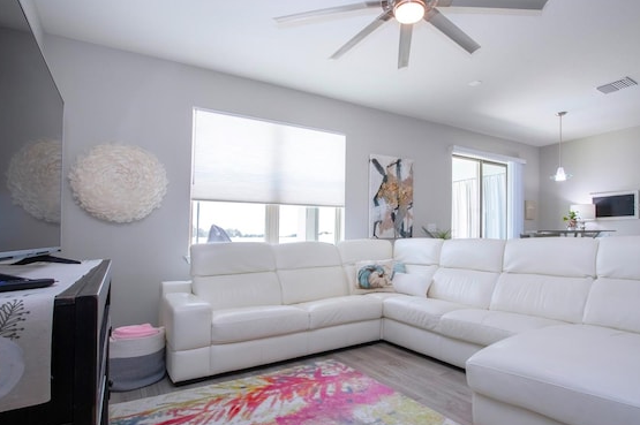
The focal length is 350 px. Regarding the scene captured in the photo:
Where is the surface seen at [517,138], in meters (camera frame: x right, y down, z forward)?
(3.57, -1.34, 6.43)

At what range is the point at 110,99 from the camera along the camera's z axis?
3.04m

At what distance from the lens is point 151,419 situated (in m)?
1.97

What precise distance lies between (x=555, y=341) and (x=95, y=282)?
89.1 inches

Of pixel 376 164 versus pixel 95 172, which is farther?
pixel 376 164

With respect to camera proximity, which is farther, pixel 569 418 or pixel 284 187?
pixel 284 187

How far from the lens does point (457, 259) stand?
3.64 meters

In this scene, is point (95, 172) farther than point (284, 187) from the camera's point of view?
No

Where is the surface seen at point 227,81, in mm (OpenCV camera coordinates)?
(-993, -1411, 3652)

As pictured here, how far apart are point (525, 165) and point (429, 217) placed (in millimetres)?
2740

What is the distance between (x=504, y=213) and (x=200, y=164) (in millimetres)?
5516

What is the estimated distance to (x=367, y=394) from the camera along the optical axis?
2.35 m

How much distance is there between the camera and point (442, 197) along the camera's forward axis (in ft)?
18.2

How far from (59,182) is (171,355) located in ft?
4.56

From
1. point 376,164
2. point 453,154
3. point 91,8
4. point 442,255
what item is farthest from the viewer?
point 453,154

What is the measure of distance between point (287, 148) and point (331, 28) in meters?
1.54

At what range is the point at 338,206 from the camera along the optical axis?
14.7 ft

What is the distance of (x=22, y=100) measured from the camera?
1.17 metres

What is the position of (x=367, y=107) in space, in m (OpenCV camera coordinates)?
(0.65, -1.45, 4.78)

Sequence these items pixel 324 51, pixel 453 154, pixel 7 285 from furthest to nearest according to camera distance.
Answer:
pixel 453 154 > pixel 324 51 > pixel 7 285

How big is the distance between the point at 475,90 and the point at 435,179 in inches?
63.6

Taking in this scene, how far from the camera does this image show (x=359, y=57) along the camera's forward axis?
3.31 m

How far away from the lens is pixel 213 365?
252 centimetres
